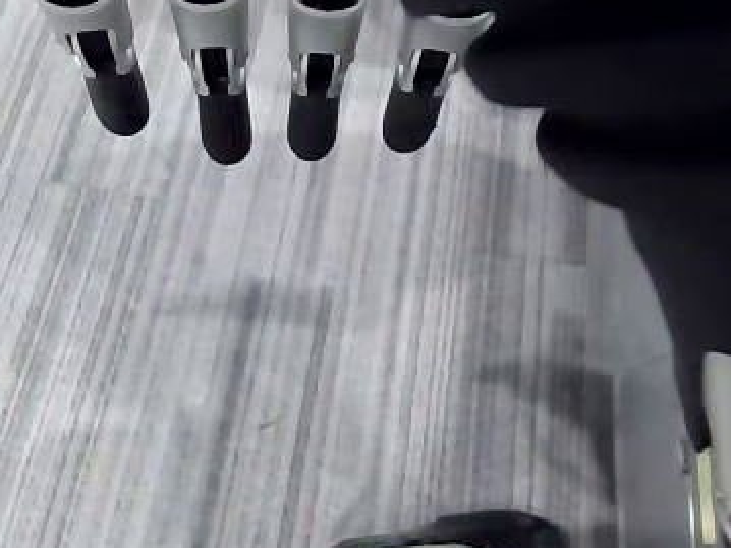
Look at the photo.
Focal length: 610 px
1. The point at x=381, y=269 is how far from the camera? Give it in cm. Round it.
about 60 centimeters
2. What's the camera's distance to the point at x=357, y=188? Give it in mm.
about 622 millimeters
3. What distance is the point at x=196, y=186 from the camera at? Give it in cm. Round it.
about 62 centimeters
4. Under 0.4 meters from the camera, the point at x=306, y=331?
nope
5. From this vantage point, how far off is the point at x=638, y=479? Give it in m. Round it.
about 0.52 meters
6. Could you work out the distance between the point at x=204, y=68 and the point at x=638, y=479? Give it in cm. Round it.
about 50 centimeters
